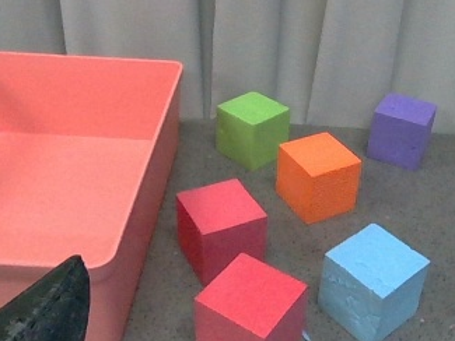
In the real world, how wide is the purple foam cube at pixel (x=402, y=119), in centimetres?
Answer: 6.6 cm
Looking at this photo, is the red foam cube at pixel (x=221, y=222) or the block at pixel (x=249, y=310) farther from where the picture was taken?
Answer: the red foam cube
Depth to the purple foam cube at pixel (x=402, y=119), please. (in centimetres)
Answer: 63.1 cm
